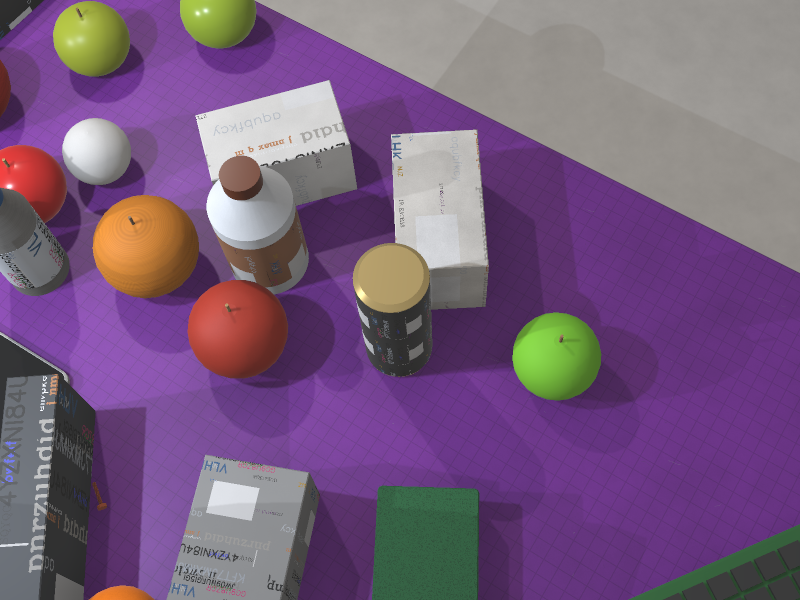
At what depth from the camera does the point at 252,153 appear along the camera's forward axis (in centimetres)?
81.8

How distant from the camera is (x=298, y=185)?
0.851 metres

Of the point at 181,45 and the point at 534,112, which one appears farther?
the point at 534,112

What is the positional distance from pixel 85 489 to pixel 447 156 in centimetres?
37.6

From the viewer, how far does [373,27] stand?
1.826 meters

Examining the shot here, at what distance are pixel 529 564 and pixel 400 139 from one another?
34.1 cm

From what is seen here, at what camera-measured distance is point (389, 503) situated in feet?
2.402

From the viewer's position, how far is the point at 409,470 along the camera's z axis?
779 millimetres

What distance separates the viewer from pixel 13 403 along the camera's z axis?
0.723m

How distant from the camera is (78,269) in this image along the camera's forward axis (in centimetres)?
86.3

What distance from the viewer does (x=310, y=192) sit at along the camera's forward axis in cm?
86.6

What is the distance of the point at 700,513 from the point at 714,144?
1070 millimetres

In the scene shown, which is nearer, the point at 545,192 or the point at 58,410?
the point at 58,410

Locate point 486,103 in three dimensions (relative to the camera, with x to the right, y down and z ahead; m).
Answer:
(0.148, -0.336, 1.748)

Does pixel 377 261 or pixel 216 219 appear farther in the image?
pixel 216 219

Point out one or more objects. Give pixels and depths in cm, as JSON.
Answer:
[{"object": "can", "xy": [394, 308], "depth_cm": 69.1}]

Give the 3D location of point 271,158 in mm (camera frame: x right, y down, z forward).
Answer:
(-102, -113, 815)

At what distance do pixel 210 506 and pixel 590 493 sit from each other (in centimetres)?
28.0
